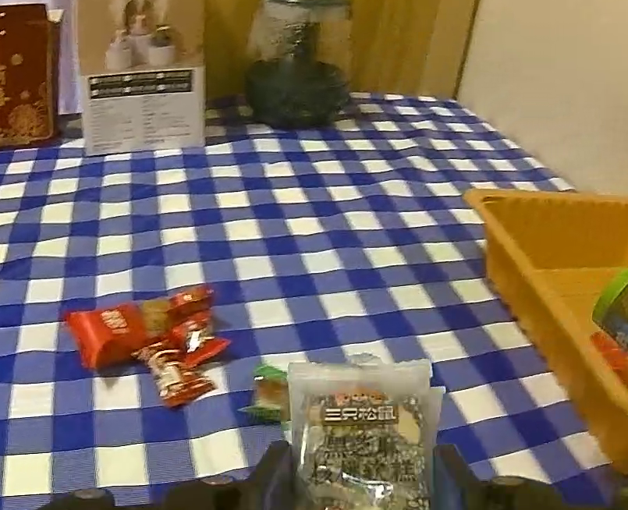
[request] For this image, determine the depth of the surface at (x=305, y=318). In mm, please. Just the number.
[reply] 400
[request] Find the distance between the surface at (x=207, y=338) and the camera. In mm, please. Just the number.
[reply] 354
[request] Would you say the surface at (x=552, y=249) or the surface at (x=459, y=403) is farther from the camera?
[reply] surface at (x=552, y=249)
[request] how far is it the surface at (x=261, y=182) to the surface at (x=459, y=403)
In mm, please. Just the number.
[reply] 308
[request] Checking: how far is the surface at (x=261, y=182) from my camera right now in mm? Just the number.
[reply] 564
